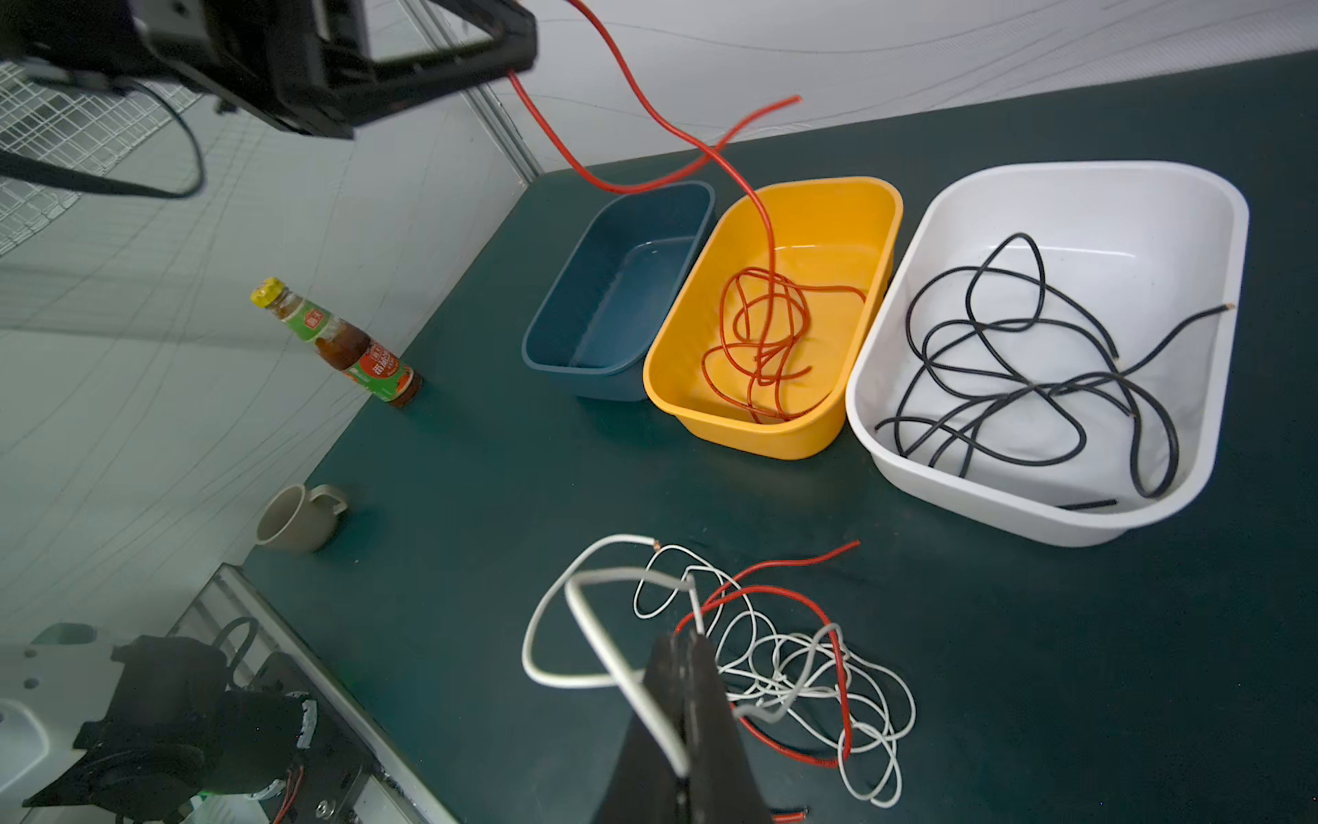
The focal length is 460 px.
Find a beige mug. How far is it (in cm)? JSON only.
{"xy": [299, 519], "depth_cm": 49.3}
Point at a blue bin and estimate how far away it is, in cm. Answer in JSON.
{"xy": [592, 330], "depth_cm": 54.4}
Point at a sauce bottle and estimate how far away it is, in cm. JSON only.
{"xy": [345, 347], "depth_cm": 54.7}
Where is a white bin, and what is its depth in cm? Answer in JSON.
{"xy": [1137, 230], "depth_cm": 32.1}
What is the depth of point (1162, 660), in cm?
22.6
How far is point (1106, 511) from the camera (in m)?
0.264
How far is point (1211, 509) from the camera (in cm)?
25.0
